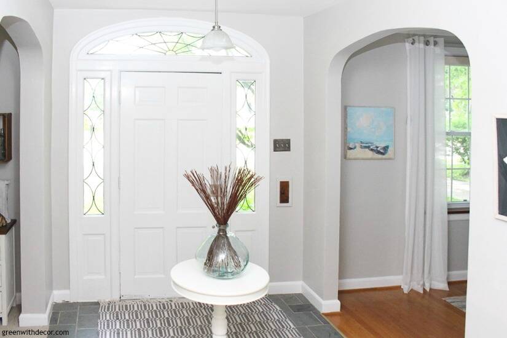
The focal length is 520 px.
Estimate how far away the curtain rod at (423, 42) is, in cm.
481.2
